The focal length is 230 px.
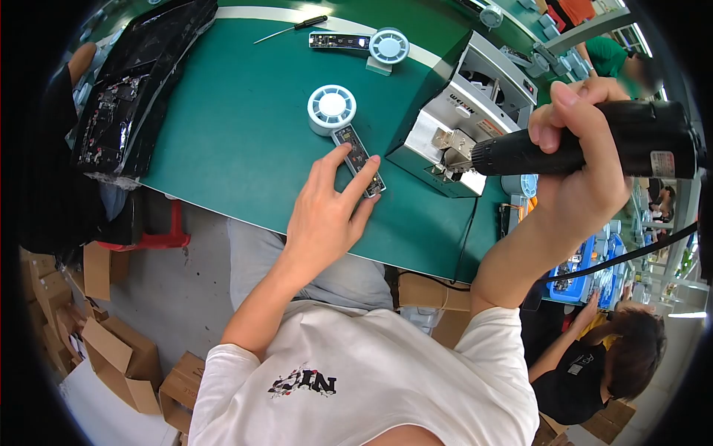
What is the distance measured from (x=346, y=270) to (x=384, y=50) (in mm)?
396

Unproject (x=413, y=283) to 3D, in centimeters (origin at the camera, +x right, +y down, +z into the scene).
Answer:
(16.8, 21.9, 82.8)

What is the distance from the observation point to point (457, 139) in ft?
0.763

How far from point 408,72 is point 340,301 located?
0.459 meters

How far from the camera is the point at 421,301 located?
802 millimetres

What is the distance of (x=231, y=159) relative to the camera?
10.67 inches

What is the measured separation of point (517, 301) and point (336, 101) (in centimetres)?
35.6

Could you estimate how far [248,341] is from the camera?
0.286 m

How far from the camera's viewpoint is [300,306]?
435 millimetres

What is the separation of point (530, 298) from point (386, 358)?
0.352m

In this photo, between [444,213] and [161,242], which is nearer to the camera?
[444,213]

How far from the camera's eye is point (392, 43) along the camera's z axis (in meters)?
0.252

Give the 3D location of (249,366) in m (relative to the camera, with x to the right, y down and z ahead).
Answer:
(-0.177, 0.206, 0.254)

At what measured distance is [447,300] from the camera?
81.2 cm

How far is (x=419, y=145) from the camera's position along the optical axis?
0.812ft

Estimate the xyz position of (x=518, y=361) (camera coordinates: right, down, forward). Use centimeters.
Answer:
(19.6, 17.7, 21.0)

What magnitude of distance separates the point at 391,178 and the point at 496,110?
0.587 ft

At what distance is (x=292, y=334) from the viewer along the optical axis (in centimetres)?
36.7

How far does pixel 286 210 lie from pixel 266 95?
180mm
